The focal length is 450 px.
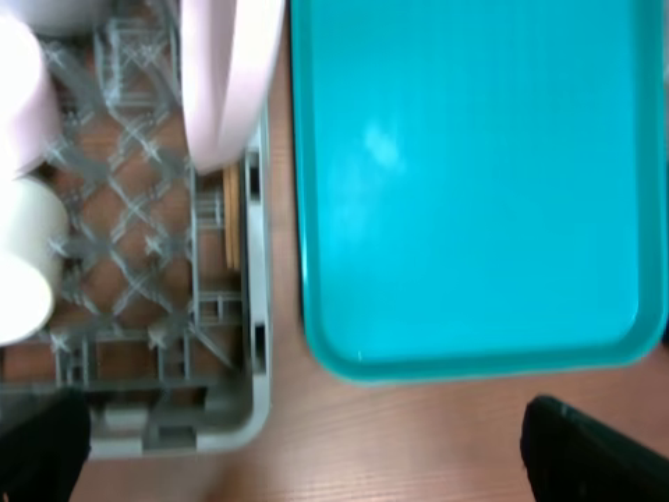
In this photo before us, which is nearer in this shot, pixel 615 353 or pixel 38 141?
pixel 38 141

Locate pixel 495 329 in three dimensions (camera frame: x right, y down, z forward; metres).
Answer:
(0.131, 0.064, 0.378)

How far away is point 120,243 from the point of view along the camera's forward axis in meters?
0.327

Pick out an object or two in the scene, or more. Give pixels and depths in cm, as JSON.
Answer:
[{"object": "teal tray", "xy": [383, 140], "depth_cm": 35.9}]

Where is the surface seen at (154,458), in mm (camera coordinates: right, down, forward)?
(-138, 158, 336)

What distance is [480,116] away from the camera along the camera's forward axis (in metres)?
0.372

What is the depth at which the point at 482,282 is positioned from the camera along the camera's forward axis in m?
0.375

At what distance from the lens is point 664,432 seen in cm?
40.6

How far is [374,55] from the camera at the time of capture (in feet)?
1.172

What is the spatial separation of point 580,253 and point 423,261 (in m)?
0.137

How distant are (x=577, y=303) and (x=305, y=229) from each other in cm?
23.8

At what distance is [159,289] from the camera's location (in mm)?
328

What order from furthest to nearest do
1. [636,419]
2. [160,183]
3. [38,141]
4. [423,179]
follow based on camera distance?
1. [636,419]
2. [423,179]
3. [160,183]
4. [38,141]

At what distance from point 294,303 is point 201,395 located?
9.6 cm

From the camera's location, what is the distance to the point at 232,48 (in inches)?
7.12

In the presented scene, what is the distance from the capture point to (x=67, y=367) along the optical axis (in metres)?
0.309

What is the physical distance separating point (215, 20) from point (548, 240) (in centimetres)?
30.3

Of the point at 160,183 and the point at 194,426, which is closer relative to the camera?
the point at 194,426
